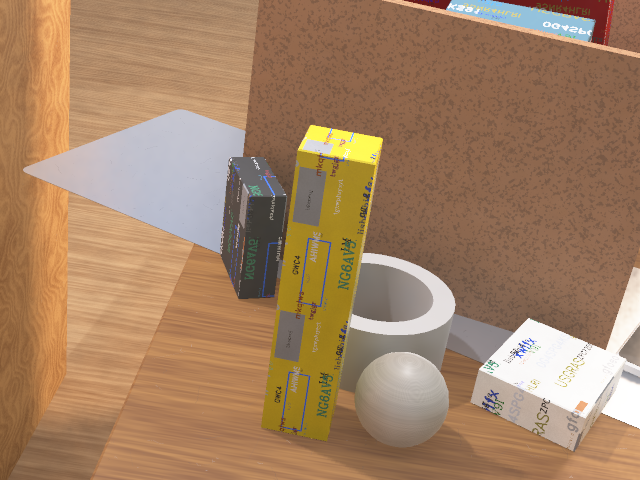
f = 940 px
distance from camera to the ball at (401, 399) (cm)? Round it. -> Judging by eye, the ball at (401, 399) is 54 cm from the camera.
Between the ball at (401, 399) and the box at (319, 278), what's the distance (cm)? Round it. -> Straight-line distance, the ball at (401, 399) to the box at (319, 278): 9 cm.
Does the spot at (528, 454) lie farther from the camera than the spot at (403, 178)? True or false? -> false
how far away is the box at (319, 278) from the camera in this shot
[cm] Round it. -> From where the picture was taken, the box at (319, 278) is about 52 cm away.
